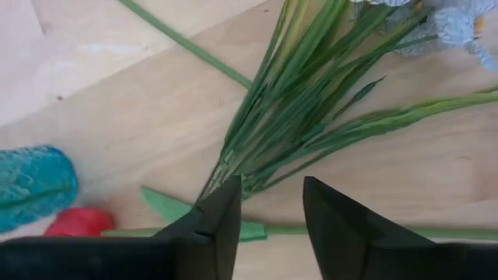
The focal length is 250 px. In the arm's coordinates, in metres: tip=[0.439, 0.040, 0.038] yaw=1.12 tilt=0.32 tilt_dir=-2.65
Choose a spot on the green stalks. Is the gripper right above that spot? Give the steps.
Green stalks: at (288, 101)
Spot straight below the gripper: (284, 164)
Offset right in the picture ≈ 0.001 m
Offset up in the picture ≈ 0.035 m
Picture right, in the arm's axes = (cos(yaw), sin(yaw)) = (cos(1.12), sin(1.12)) = (0.436, 0.900)
Picture up, in the arm's axes = (-sin(yaw), cos(yaw)) = (-0.900, 0.436)
Move = offset right × picture right + offset up × picture up = 0.001 × (0.436, 0.900) + 0.035 × (-0.900, 0.436) = (-0.031, 0.016) m
Target = tip + move = (0.439, 0.040) + (-0.031, 0.016) = (0.408, 0.056) m
Length of the move = √((-0.031)² + 0.016²) = 0.035 m
Lined up (within 0.02 m)? 0.035 ≥ 0.02, so no
